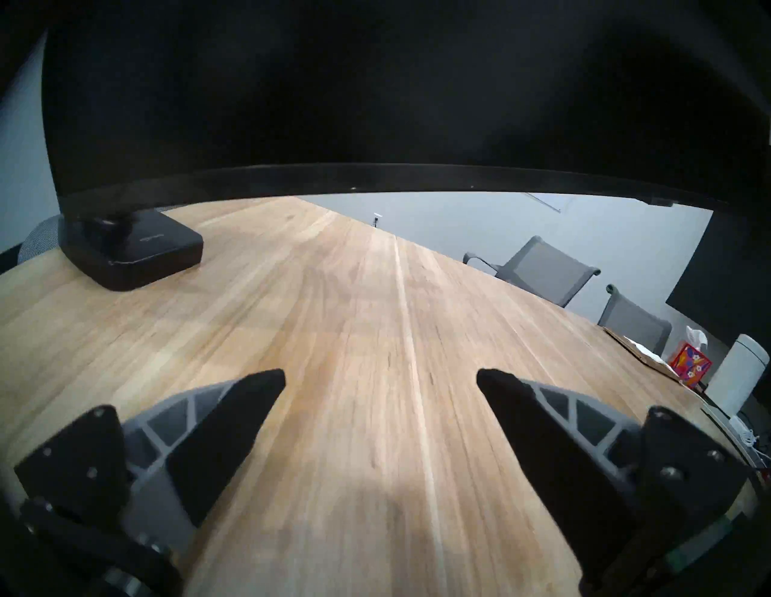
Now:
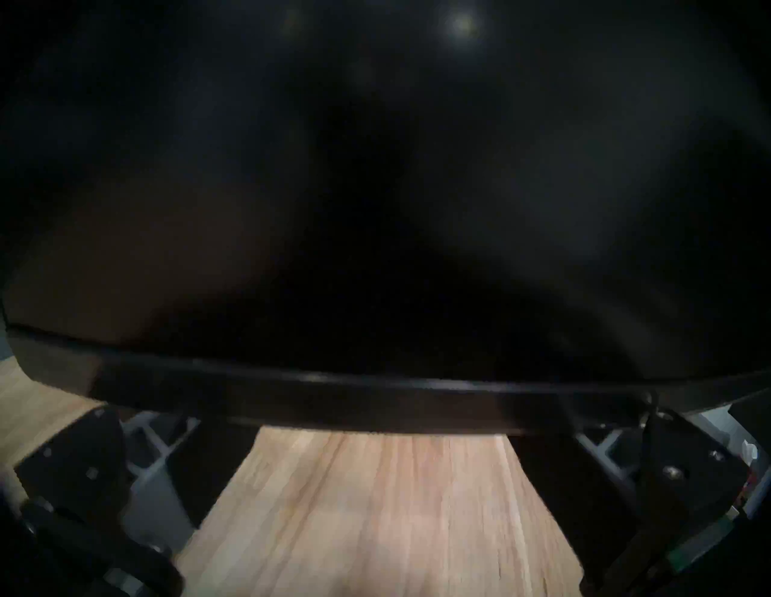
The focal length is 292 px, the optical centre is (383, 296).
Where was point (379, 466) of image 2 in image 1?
[294, 305]
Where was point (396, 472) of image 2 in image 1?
[308, 309]
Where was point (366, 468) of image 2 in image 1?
[283, 306]
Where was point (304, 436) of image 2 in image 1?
[234, 289]
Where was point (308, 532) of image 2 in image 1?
[237, 332]
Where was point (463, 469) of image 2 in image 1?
[366, 312]
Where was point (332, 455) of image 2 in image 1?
[256, 299]
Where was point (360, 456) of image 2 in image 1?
[279, 300]
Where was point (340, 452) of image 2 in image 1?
[263, 298]
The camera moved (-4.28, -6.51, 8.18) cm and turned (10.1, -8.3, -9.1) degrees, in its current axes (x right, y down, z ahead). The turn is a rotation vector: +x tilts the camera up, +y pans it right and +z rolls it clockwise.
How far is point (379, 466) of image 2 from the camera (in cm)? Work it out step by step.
Same point in image 1: (294, 305)
Lens distortion: small
With the camera's turn undone = (294, 305) rotated by (-10.1, 8.3, 9.1) degrees = (333, 345)
Disparity in y = 345 − 466 = -121 px
Pixels from centre = 345 − 296 = 49 px
Depth = (focal length × move down − pixels from centre × move ahead) ÷ disparity = (292 × (-6.51) − 49 × 8.18) ÷ (-121) = (-1900.92 − 400.82) ÷ (-121) = -2301.74 ÷ (-121) = 19.0 cm
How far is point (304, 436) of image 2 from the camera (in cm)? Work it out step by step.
Same point in image 1: (234, 289)
Lens distortion: small
With the camera's turn undone = (234, 289) rotated by (-10.1, 8.3, 9.1) degrees = (282, 320)
Disparity in y = 320 − 436 = -116 px
Pixels from centre = 320 − 296 = 24 px
Depth = (focal length × move down − pixels from centre × move ahead) ÷ disparity = (292 × (-6.51) − 24 × 8.18) ÷ (-116) = (-1900.92 − 196.32) ÷ (-116) = -2097.24 ÷ (-116) = 18.1 cm
